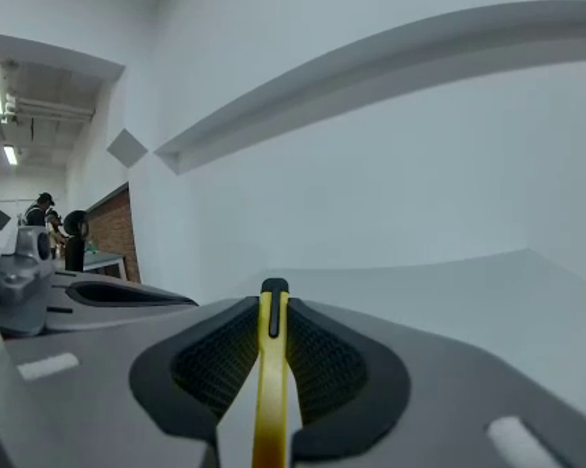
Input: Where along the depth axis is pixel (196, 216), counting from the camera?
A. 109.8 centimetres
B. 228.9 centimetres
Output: A.
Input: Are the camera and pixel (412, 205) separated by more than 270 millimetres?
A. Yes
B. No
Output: A.
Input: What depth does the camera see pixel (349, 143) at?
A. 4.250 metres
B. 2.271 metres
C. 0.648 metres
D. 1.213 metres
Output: C.
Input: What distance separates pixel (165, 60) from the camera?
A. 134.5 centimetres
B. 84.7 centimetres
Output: B.
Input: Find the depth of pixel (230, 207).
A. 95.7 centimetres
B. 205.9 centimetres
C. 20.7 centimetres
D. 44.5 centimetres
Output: A.
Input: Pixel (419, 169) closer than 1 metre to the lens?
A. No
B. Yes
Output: B.
